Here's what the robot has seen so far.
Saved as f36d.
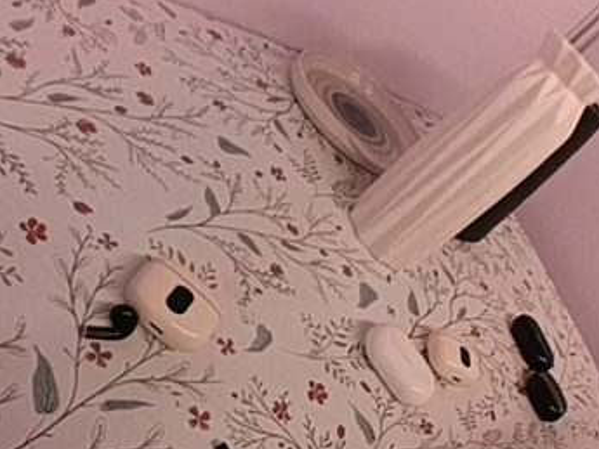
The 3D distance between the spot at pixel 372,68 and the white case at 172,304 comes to 563 millimeters.
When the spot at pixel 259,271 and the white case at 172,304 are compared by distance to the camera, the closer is the white case at 172,304.
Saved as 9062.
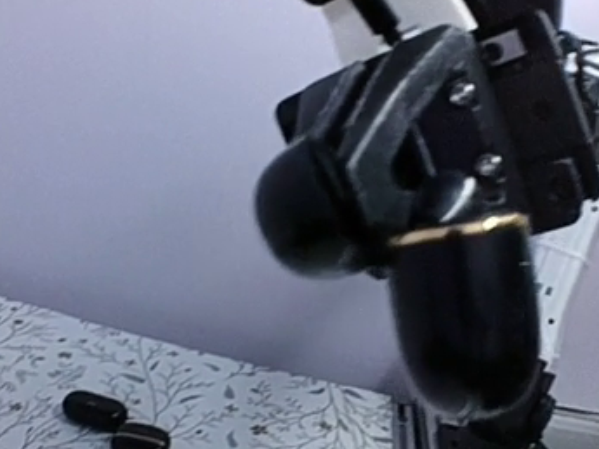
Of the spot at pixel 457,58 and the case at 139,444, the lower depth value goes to the spot at pixel 457,58.
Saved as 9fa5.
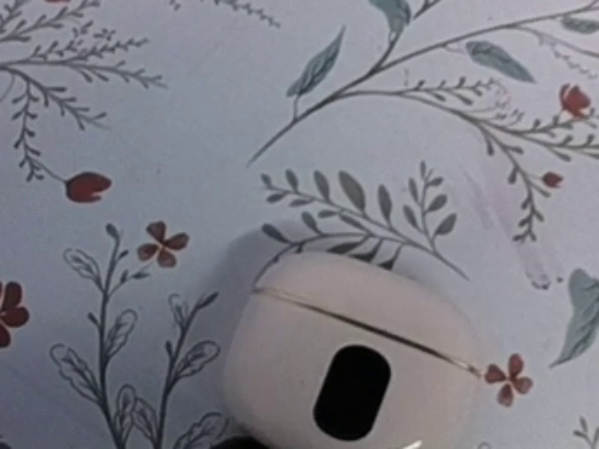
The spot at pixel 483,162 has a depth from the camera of 157 millimeters.
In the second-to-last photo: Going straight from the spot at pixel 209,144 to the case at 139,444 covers 383 millimeters.
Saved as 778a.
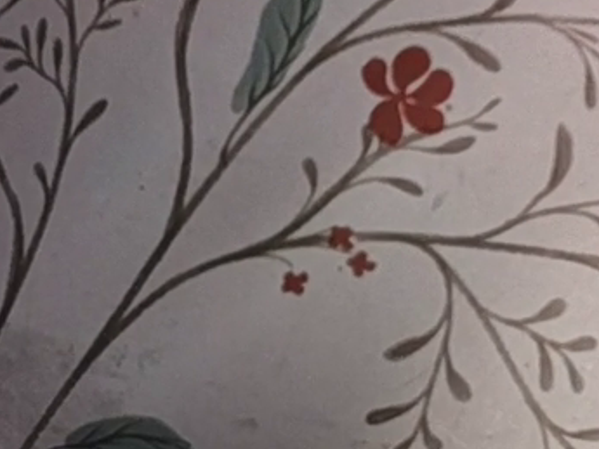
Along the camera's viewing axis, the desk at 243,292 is 90 millimeters out.
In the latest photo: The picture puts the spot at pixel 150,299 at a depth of 89 millimeters.
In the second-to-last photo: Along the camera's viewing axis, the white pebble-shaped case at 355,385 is 112 millimeters out.
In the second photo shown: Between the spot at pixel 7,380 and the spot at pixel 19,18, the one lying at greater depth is the spot at pixel 19,18.
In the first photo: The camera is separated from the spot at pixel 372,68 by 778 millimeters.
